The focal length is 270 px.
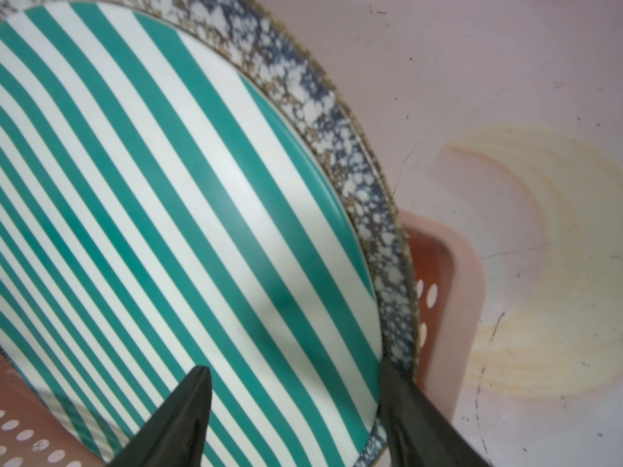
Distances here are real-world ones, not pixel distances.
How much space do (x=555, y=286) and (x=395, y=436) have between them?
0.148 m

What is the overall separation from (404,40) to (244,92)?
164mm

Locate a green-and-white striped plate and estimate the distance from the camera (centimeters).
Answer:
[142, 199], 10.4 centimeters

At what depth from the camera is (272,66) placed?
0.235ft

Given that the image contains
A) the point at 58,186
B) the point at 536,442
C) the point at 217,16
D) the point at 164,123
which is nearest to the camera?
the point at 217,16

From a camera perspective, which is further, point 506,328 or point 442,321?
point 506,328

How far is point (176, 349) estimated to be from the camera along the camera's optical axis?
128 millimetres

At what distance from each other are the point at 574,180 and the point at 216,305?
213mm

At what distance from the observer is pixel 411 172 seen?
0.601 ft

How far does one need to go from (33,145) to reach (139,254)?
0.217ft

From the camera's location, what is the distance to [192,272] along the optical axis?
0.107 metres

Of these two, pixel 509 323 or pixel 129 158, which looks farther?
pixel 509 323

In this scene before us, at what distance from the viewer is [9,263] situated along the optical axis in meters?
0.146

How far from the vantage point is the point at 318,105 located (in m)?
0.072

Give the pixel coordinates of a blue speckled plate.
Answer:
[326, 114]

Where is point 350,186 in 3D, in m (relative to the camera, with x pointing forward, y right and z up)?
(0.079, 0.011, 0.013)

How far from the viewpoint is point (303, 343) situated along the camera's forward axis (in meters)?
0.103

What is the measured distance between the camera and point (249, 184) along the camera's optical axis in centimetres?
8.8

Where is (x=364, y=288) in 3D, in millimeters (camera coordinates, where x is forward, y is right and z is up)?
(90, 17, -16)
